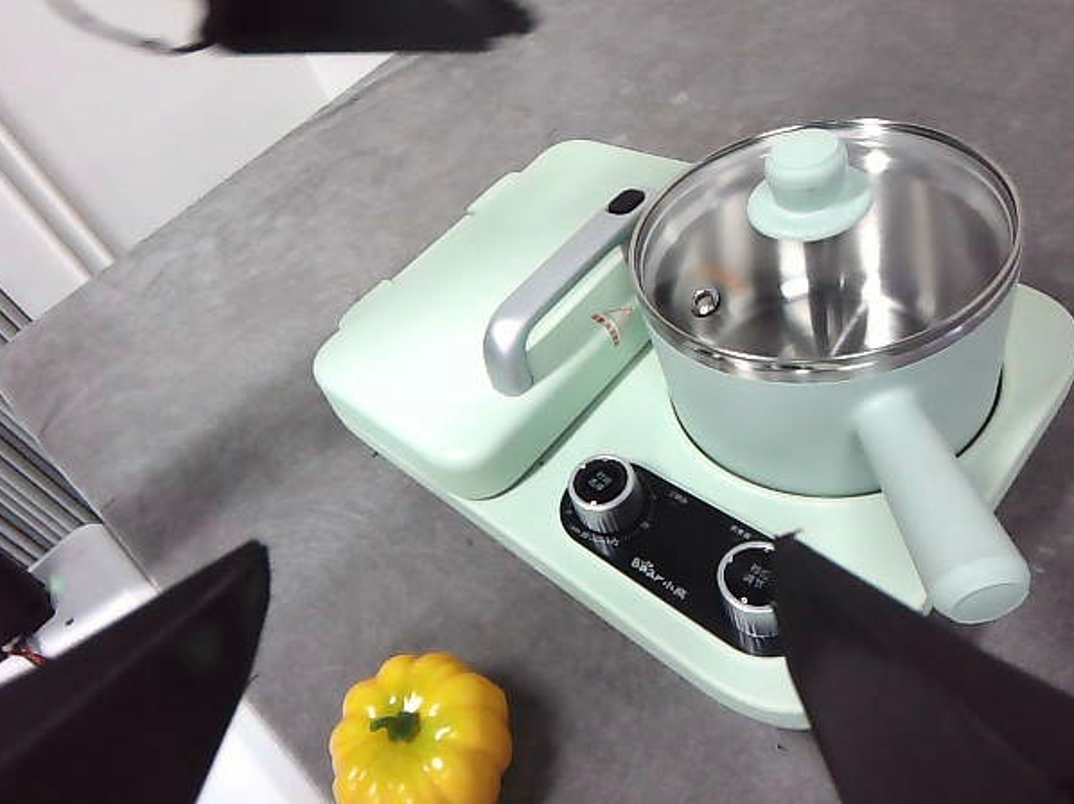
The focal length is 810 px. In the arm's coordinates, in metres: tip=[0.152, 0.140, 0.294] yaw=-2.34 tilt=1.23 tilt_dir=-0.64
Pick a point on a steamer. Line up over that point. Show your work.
Steamer: pixel (830, 401)
Where the gripper would land: below the image
Offset right in the image: about 0.075 m
Offset up in the image: about 0.153 m
Image right, in the arm's axes = (cos(yaw), sin(yaw)) = (cos(-2.34), sin(-2.34)) = (-0.696, -0.718)
Image up, in the arm's axes = (-sin(yaw), cos(yaw)) = (0.718, -0.696)
Move = offset right * image right + offset up * image up = 0.075 * (-0.696, -0.718) + 0.153 * (0.718, -0.696) = (0.058, -0.160) m
Goal = tip + move = (0.152, 0.140) + (0.058, -0.160) = (0.210, -0.020) m
Distance to move = sqrt(0.058^2 + (-0.160)^2) = 0.170 m
Lined up to begin with (within 0.02 m)? 0.170 >= 0.02, so no
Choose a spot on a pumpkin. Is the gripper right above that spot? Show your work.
Pumpkin: pixel (421, 729)
Where the gripper would land: below the image
Offset right in the image: about -0.125 m
Offset up in the image: about 0.088 m
Image right, in the arm's axes = (cos(yaw), sin(yaw)) = (cos(-2.34), sin(-2.34)) = (-0.696, -0.718)
Image up, in the arm's axes = (-sin(yaw), cos(yaw)) = (0.718, -0.696)
Move = offset right * image right + offset up * image up = -0.125 * (-0.696, -0.718) + 0.088 * (0.718, -0.696) = (0.150, 0.029) m
Goal = tip + move = (0.152, 0.140) + (0.150, 0.029) = (0.302, 0.169) m
Distance to move = sqrt(0.150^2 + 0.029^2) = 0.153 m
Lined up (within 0.02 m)? 0.153 >= 0.02, so no
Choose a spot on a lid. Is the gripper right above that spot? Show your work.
Lid: pixel (821, 239)
Where the gripper would land: below the image
Offset right in the image: about 0.090 m
Offset up in the image: about 0.213 m
Image right, in the arm's axes = (cos(yaw), sin(yaw)) = (cos(-2.34), sin(-2.34)) = (-0.696, -0.718)
Image up, in the arm's axes = (-sin(yaw), cos(yaw)) = (0.718, -0.696)
Move = offset right * image right + offset up * image up = 0.090 * (-0.696, -0.718) + 0.213 * (0.718, -0.696) = (0.090, -0.213) m
Goal = tip + move = (0.152, 0.140) + (0.090, -0.213) = (0.242, -0.073) m
Distance to move = sqrt(0.090^2 + (-0.213)^2) = 0.231 m
Lined up (within 0.02 m)? 0.231 >= 0.02, so no
